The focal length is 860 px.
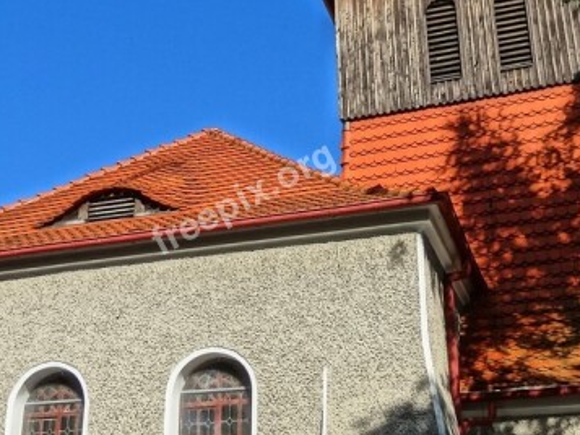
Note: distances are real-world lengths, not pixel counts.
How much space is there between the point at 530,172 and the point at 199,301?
17.0 ft

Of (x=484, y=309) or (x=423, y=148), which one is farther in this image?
(x=423, y=148)

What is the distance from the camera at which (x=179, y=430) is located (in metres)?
7.61

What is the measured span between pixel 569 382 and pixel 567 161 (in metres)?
3.89

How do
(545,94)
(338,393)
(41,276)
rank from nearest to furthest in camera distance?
1. (338,393)
2. (41,276)
3. (545,94)

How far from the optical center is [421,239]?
748cm

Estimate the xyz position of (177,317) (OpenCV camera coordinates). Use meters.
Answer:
(-1.03, 0.92, 7.90)

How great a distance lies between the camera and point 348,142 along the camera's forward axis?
12.2m

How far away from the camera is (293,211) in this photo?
769 cm

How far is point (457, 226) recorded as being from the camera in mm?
8020

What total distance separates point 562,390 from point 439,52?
605 centimetres

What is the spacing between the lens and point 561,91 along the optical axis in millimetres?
11552

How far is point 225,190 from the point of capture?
362 inches

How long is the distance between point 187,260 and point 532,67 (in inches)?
242

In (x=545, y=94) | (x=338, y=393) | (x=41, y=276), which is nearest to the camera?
(x=338, y=393)

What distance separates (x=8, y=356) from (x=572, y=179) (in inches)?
275

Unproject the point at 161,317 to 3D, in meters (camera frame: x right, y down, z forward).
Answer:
(-1.19, 0.93, 7.95)

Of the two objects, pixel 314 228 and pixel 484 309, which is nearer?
pixel 314 228

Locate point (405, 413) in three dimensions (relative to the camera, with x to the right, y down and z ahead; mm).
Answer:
(929, 1580, 6898)

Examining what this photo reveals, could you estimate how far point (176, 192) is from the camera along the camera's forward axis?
30.5ft

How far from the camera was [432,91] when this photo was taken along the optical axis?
12.1 meters

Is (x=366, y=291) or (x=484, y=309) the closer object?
(x=366, y=291)

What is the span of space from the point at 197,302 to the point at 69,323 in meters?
1.33
